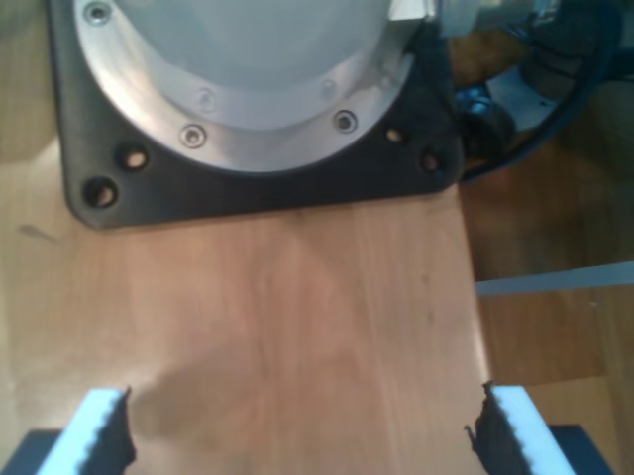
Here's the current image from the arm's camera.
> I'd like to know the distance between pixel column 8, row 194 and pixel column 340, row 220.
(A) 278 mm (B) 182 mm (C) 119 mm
(C)
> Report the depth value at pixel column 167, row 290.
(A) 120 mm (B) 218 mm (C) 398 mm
(B)
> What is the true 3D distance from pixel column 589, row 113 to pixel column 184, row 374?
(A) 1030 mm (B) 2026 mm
(A)
